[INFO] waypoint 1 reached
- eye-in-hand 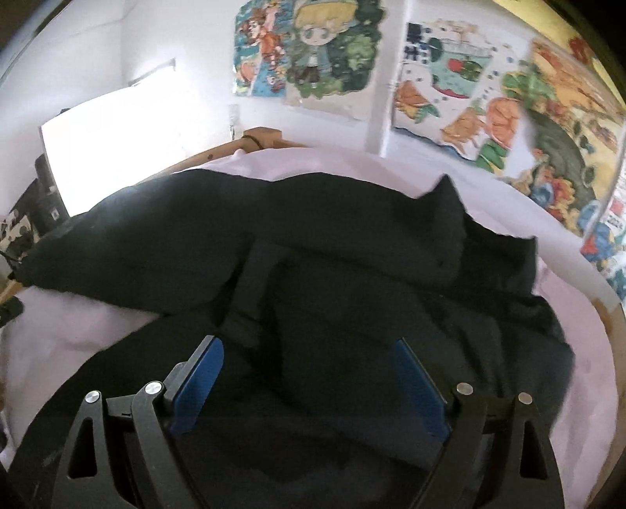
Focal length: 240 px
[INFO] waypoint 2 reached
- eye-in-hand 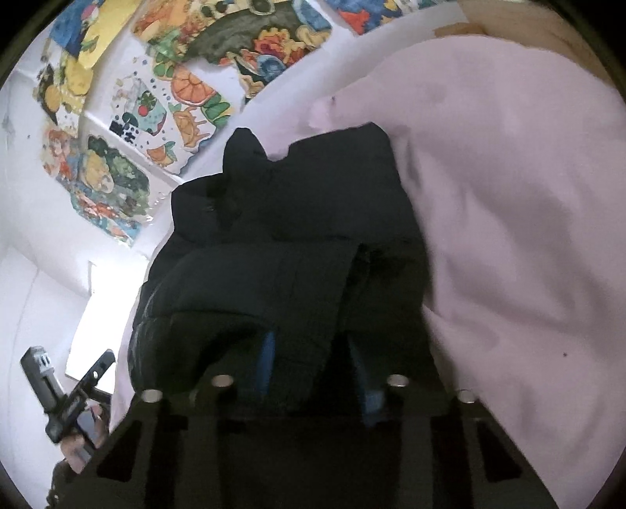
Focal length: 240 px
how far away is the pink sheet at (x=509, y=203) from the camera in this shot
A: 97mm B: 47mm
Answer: A
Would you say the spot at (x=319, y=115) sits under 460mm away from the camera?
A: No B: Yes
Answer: B
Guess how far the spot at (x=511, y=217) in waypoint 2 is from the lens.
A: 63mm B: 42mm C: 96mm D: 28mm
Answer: C
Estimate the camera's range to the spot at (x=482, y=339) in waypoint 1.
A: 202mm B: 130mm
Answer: A
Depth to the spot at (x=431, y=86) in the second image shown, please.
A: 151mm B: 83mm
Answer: A
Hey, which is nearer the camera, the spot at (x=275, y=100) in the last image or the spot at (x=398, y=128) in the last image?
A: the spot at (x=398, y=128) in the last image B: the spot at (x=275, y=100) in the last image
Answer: A
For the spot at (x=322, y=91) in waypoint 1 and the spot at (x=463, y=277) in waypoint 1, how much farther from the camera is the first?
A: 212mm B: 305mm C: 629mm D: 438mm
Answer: A
